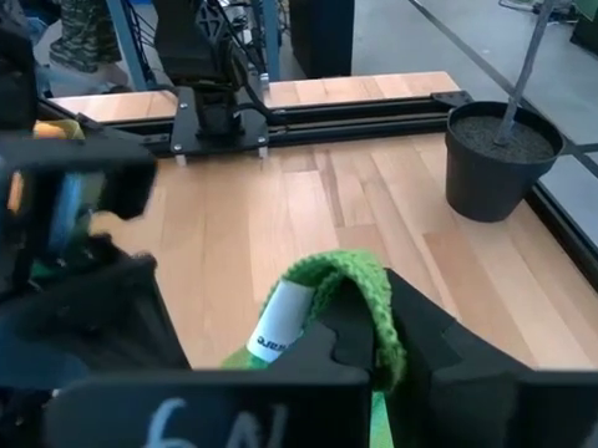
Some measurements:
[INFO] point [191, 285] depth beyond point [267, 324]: 29.7 centimetres
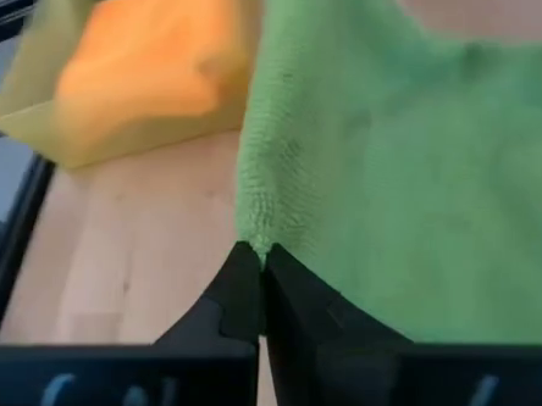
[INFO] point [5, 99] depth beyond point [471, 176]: 7.0 centimetres
